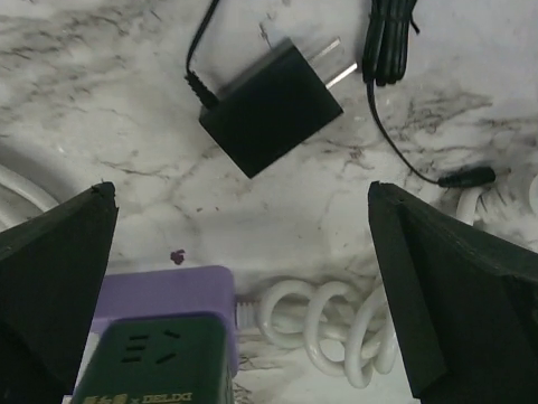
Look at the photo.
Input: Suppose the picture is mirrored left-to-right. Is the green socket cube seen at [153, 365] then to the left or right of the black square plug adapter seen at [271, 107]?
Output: right
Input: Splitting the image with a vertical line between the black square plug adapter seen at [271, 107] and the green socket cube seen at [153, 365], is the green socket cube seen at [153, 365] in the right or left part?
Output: left
